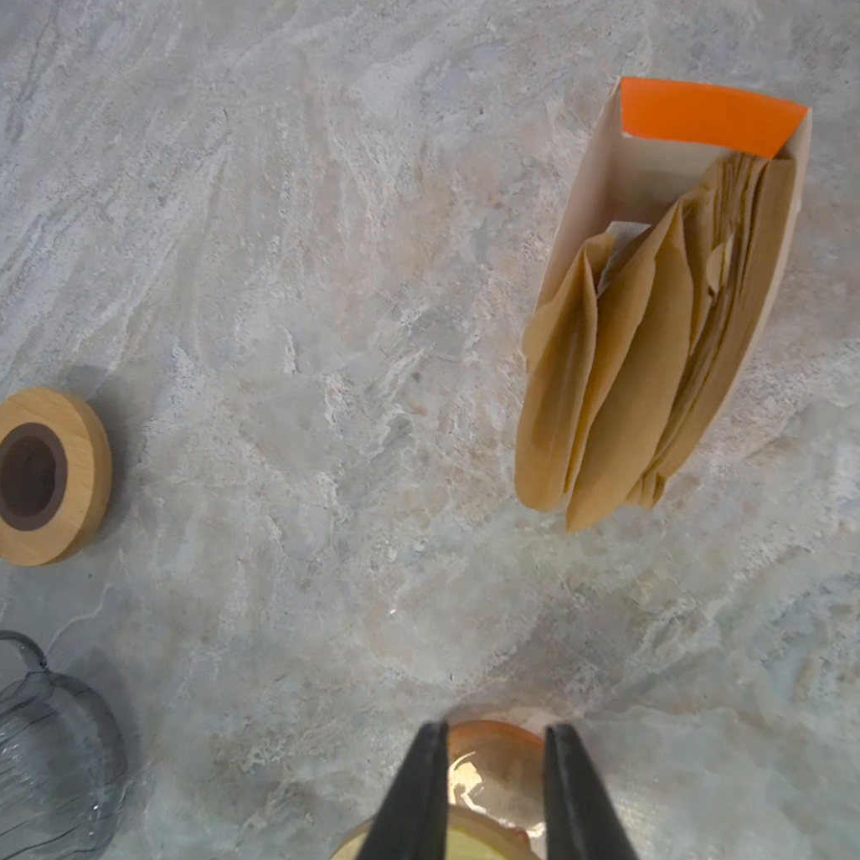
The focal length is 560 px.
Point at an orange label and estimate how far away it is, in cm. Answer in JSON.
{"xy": [669, 111], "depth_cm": 16.4}
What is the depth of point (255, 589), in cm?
32.2
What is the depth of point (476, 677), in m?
0.28
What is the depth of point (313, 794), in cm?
30.4
